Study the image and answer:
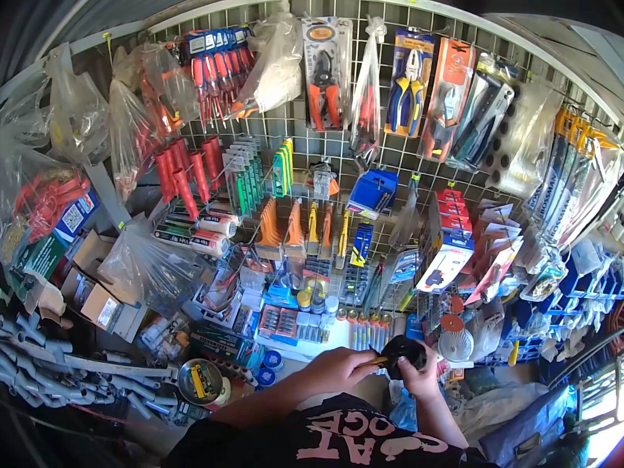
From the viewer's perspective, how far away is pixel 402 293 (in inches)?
44.73

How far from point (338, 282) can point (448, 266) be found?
69.5 cm

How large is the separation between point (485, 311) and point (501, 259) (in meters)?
0.531

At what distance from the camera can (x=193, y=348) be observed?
106.5cm

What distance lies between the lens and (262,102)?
0.375m

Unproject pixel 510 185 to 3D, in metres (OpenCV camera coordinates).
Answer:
(0.471, -0.113, 0.417)

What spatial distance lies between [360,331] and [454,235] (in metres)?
0.902

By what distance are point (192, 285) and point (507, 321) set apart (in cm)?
152.2

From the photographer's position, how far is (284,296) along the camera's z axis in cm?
117.6

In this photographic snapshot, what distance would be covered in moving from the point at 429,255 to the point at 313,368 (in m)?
0.391

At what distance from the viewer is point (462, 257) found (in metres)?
0.490

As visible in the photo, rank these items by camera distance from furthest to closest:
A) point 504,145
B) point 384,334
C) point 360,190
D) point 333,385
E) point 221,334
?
point 384,334 > point 221,334 > point 360,190 > point 504,145 > point 333,385

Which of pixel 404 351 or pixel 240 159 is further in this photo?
pixel 240 159

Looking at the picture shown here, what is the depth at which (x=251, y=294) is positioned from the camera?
4.127ft

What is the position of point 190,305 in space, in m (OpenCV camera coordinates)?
(-0.621, 0.368, 1.082)

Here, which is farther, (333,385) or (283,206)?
(283,206)

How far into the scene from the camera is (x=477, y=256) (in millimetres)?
567

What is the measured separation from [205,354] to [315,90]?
1.264 meters

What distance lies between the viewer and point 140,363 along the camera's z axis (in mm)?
809

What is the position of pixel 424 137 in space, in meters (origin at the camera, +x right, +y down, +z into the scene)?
(0.265, -0.227, 0.488)

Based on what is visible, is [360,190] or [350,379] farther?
[360,190]

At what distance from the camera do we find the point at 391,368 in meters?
0.360

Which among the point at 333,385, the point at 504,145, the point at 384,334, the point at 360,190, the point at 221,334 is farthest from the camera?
the point at 384,334
